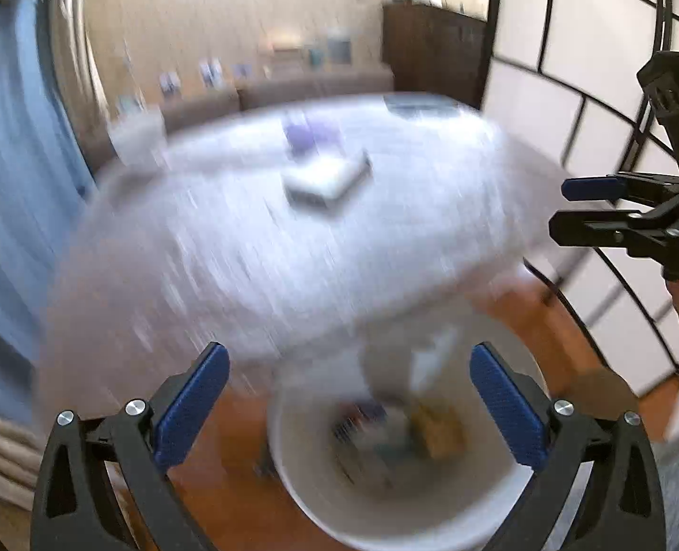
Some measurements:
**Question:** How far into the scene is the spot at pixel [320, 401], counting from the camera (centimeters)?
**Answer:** That's 13.2 cm.

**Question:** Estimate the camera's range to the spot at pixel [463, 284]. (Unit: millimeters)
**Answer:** Maybe 176 mm.

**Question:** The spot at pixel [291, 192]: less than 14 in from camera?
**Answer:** yes

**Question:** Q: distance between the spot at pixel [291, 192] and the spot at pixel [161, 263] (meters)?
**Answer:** That's roughly 0.120 m.

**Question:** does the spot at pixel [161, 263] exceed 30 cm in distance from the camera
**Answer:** no

